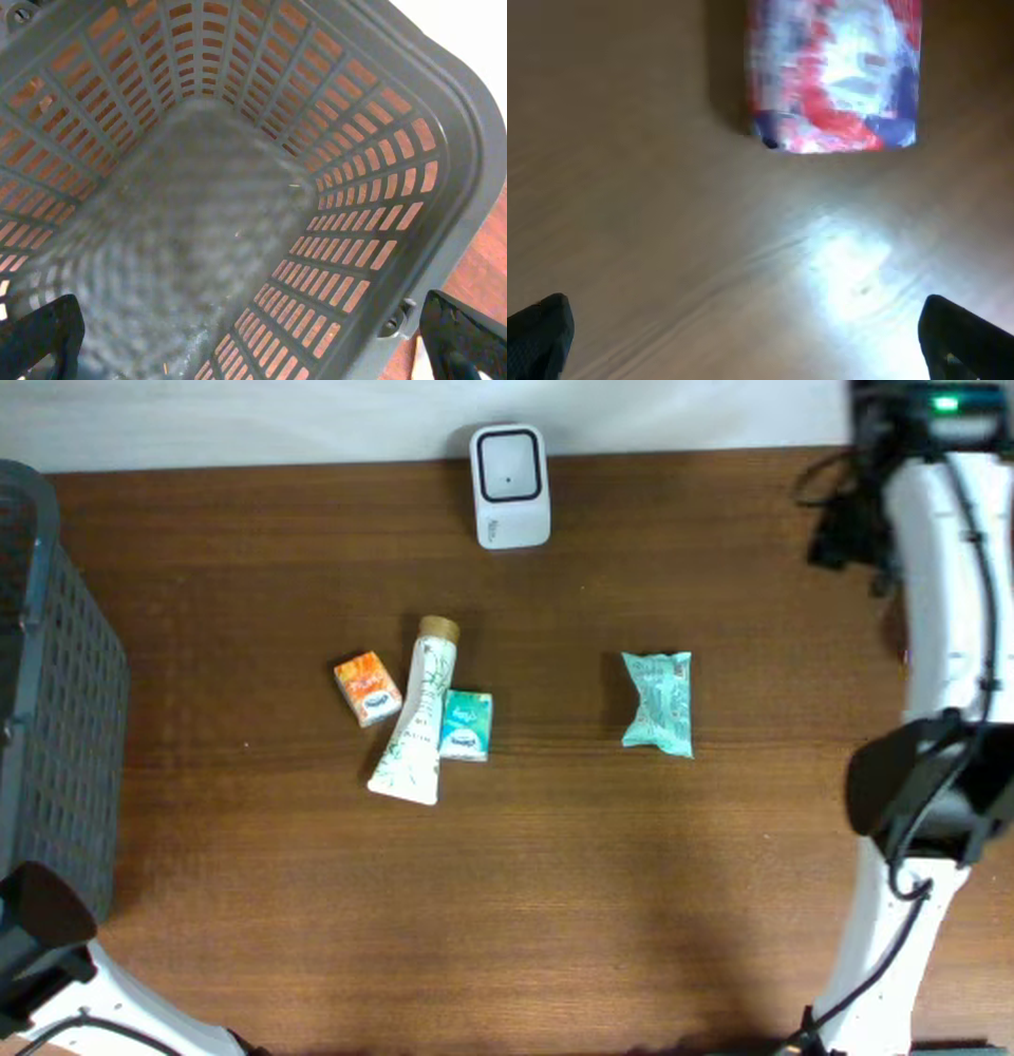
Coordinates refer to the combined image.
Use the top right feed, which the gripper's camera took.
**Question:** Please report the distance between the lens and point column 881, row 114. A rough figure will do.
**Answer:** The camera is 26 centimetres from point column 881, row 114.

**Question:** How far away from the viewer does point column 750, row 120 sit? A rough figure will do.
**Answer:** It's about 29 centimetres away.

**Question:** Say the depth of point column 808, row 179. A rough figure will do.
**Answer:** Approximately 31 centimetres.

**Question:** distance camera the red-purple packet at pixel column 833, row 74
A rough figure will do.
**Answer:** Looks like 24 centimetres.

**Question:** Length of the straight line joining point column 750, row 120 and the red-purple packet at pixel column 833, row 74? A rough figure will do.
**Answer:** Close to 8 centimetres.

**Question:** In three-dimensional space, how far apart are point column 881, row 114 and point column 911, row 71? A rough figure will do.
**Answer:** Just about 4 centimetres.

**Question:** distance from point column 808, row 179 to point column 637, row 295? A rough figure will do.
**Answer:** Around 18 centimetres.

